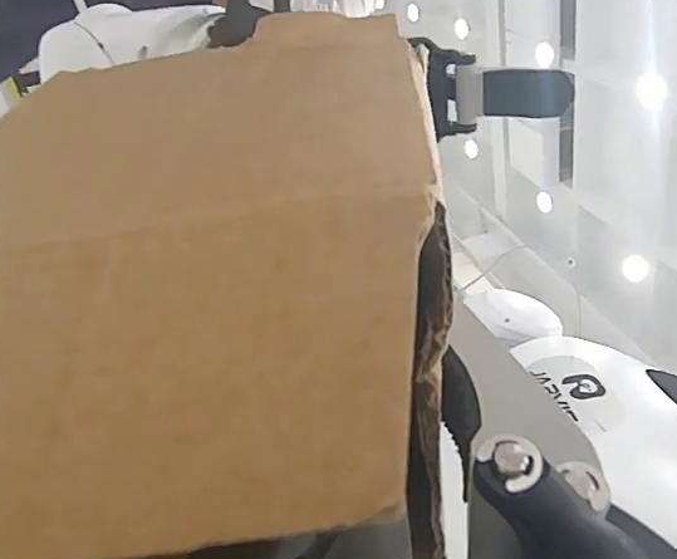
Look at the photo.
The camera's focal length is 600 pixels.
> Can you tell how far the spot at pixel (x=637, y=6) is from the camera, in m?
It's about 4.600 m away.
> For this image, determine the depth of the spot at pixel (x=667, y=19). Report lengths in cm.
About 438.3 cm.
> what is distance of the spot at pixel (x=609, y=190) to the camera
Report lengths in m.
Roughly 5.358 m from the viewpoint.
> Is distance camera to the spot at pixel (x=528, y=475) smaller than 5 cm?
No.
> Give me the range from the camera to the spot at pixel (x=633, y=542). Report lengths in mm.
Close to 75 mm.
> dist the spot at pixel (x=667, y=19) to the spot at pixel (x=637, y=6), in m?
Somewhere around 0.316 m.
